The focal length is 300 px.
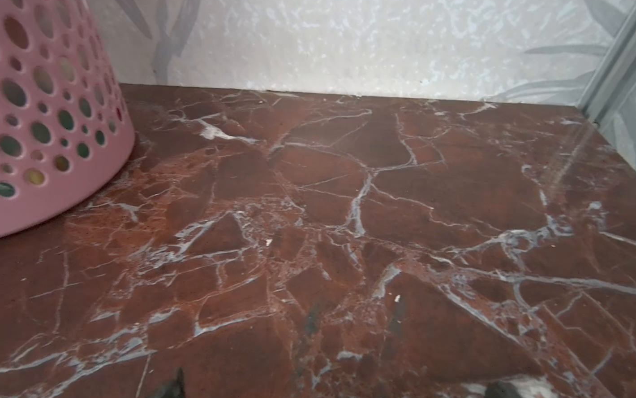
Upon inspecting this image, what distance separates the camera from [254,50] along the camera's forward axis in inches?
16.70

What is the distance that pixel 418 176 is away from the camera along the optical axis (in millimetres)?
286

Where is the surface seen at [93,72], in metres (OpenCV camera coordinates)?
(-0.174, -0.091, 0.251)

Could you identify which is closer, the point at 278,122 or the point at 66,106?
the point at 66,106

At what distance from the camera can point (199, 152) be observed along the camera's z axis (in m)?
0.315

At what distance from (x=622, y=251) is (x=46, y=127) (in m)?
0.428

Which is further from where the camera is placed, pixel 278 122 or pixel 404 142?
pixel 278 122

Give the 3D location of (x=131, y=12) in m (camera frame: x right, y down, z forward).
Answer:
(-0.238, -0.223, 0.418)

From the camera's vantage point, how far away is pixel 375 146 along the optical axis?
320 mm

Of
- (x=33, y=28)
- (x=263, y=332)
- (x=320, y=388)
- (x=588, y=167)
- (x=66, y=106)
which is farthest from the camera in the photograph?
(x=588, y=167)

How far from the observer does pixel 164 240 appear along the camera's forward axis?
235 millimetres

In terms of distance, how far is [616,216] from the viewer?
24.5cm

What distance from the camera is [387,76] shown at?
42.5 centimetres

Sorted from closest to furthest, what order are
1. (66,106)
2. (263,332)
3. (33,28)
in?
(263,332), (33,28), (66,106)

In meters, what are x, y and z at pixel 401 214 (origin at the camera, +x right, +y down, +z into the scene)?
(0.070, 0.013, 0.250)

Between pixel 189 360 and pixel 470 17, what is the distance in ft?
1.429

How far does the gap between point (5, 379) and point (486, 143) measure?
413mm

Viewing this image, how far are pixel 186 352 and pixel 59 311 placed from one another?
91 millimetres

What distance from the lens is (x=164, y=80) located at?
0.462 meters

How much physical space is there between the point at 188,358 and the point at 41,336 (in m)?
0.092

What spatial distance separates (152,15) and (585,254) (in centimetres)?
52.6

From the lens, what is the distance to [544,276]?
0.206 meters

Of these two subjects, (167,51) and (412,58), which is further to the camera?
(167,51)
